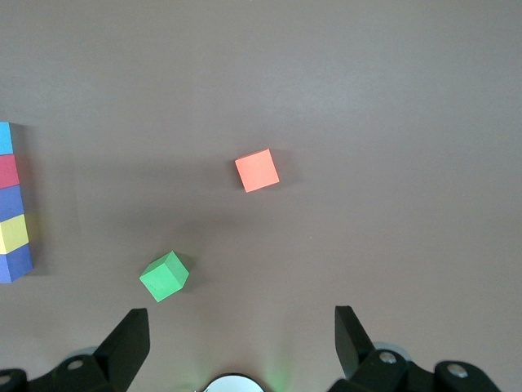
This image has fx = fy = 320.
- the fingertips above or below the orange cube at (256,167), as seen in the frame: below
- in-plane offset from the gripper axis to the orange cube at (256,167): right: 0.004m and up: 0.066m
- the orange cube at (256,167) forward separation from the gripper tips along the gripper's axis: 0.398m
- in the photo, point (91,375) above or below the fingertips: below
